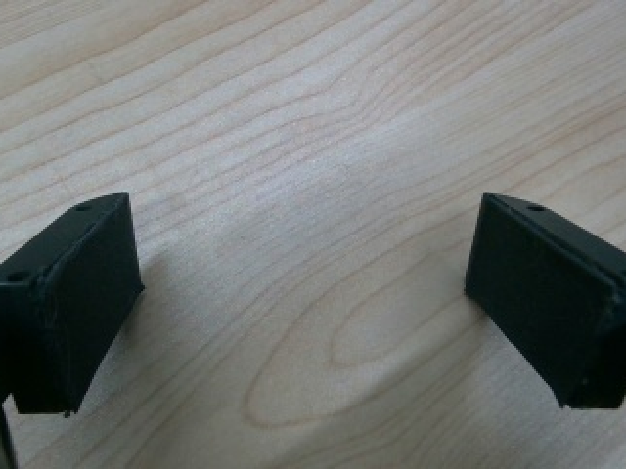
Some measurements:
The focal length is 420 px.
Q1. Give the 3D distance separating the point at column 235, row 231 and the point at column 14, row 346.
[a] 3.2 cm
[b] 16.6 cm
[c] 9.6 cm
[d] 5.5 cm
A1. [d]

Q2. depth from camera for the point at column 286, row 176
[a] 22.0 cm
[b] 11.3 cm
A2. [b]

Q3. I want to know how far the point at column 77, row 352 is from the camera.
[a] 6.7 cm
[b] 26.8 cm
[c] 10.7 cm
[d] 16.9 cm
A3. [a]

